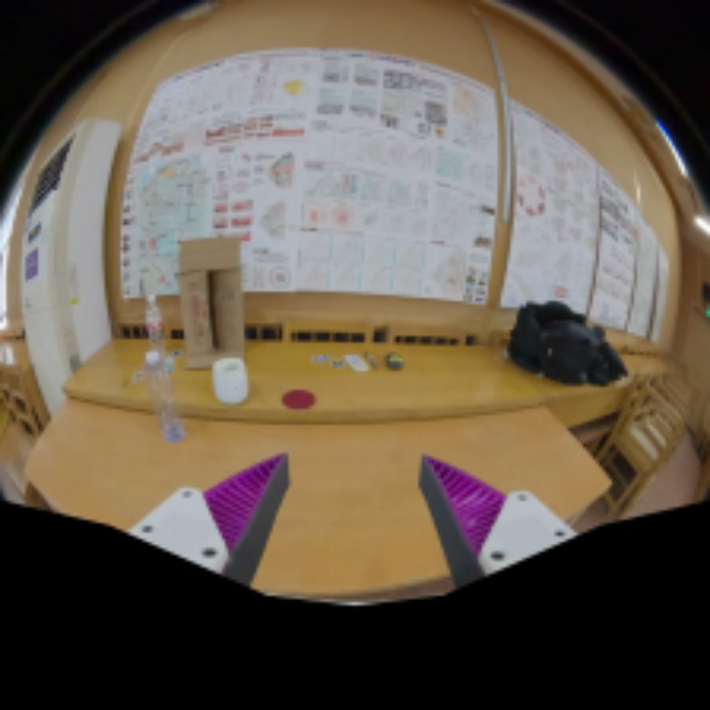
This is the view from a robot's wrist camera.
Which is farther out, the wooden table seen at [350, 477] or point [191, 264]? point [191, 264]
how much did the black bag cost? can't tell from a photo
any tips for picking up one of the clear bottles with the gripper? grip it gently around the middle so the thin plastic doesn't get crushed, and keep it upright.
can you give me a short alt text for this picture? a gripper with purple-lined fingers faces wooden tables with assorted items, below a wall of posters.
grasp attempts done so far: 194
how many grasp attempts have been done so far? 194 grasp attempts have been done so far.
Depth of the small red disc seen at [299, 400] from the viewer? 71.5 centimetres
